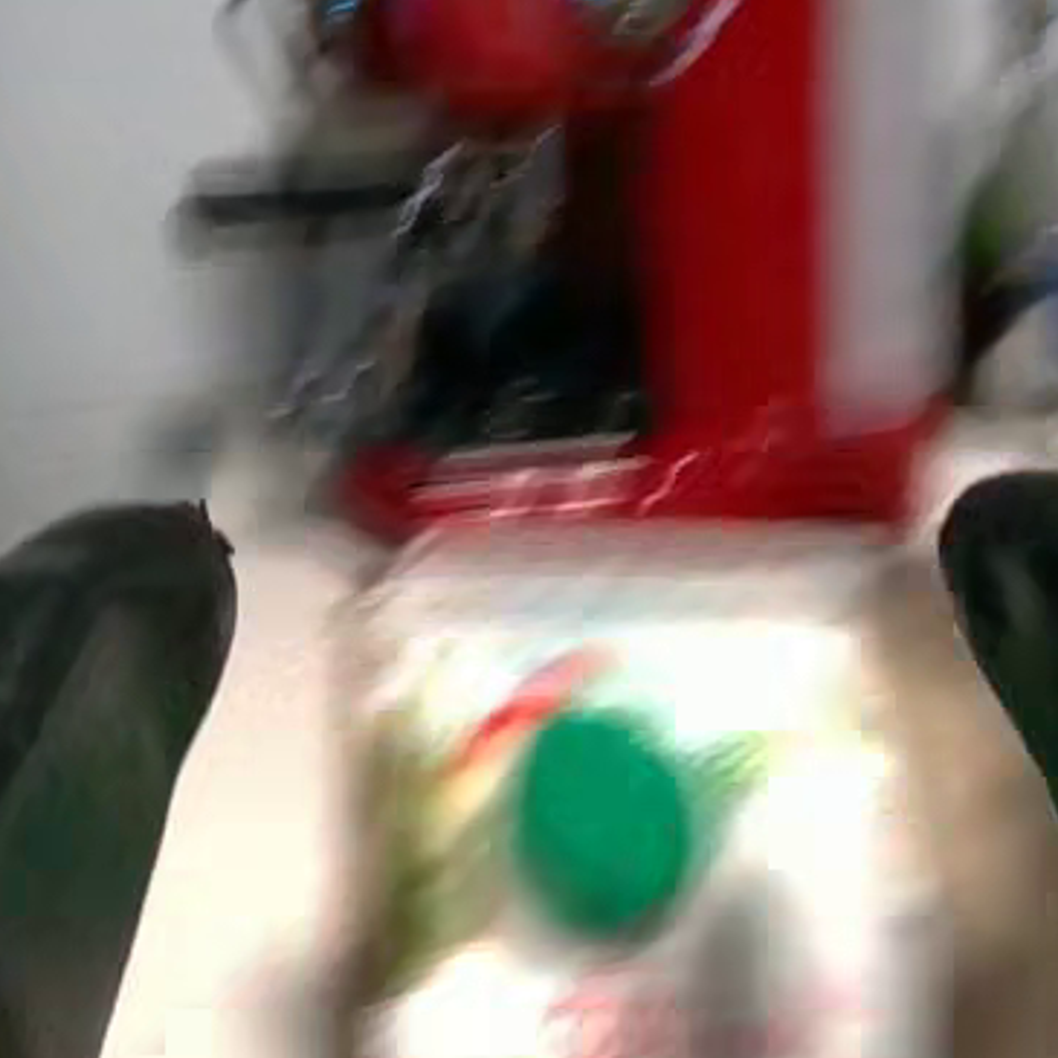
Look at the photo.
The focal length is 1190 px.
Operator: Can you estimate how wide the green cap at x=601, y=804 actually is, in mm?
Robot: 24 mm
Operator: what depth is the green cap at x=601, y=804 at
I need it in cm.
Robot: 16.1 cm
